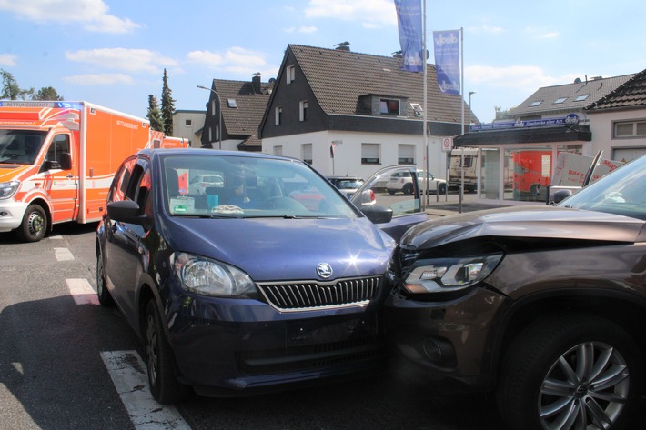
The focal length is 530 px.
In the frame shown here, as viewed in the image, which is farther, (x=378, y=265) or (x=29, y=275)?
(x=29, y=275)

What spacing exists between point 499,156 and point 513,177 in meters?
1.03

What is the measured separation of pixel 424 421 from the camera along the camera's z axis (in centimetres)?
323

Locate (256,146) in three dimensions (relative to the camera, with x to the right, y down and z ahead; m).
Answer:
(-6.52, -6.65, 51.28)

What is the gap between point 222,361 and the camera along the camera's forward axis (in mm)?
2990

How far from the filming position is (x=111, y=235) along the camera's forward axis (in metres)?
5.02

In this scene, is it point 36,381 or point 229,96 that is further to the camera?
point 229,96

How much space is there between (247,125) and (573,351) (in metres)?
53.1

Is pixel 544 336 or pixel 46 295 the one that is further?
pixel 46 295

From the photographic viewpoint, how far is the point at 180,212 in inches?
149

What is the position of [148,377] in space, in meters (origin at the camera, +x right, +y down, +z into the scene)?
(-1.20, 1.12, 3.63)

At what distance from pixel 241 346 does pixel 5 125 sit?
11007mm

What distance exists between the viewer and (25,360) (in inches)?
167

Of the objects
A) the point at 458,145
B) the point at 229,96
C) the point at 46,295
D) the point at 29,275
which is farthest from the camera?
the point at 229,96

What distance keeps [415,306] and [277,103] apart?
39964 millimetres

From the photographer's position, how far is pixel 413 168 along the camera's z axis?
682 centimetres

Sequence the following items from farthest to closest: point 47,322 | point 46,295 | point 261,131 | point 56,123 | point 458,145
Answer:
point 261,131, point 458,145, point 56,123, point 46,295, point 47,322

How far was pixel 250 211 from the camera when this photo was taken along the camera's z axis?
403 centimetres

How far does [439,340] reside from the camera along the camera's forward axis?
9.38ft

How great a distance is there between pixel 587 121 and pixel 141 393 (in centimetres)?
1728

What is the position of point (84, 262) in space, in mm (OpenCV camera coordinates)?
(-4067, 806, 8961)

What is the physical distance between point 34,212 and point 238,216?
9202 millimetres

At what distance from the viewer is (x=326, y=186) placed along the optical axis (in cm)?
476
